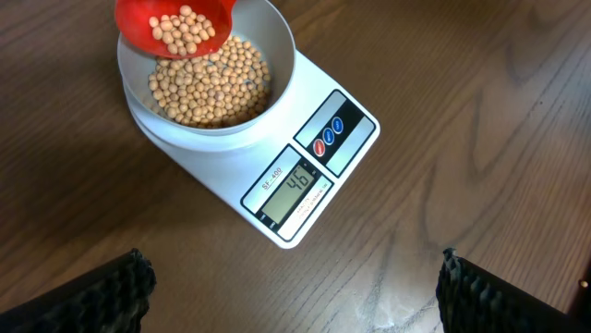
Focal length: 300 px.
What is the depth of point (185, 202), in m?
0.26
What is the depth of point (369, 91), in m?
0.32
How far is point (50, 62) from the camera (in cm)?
27.0
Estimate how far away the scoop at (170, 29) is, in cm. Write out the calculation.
True size ≈ 6.7 cm
Endpoints: (119, 29), (231, 29)
Size in pixels = 231 - 119 = 112 px
Depth = focal length · true size / size in pixels = 300 · 6.7 / 112 = 17.9 cm
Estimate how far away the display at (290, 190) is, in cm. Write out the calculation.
True size ≈ 5.2 cm
Endpoints: (269, 217), (306, 171)
Size in pixels = √((306 - 269)² + (217 - 171)²) = 59 px
Depth = focal length · true size / size in pixels = 300 · 5.2 / 59 = 26.4 cm
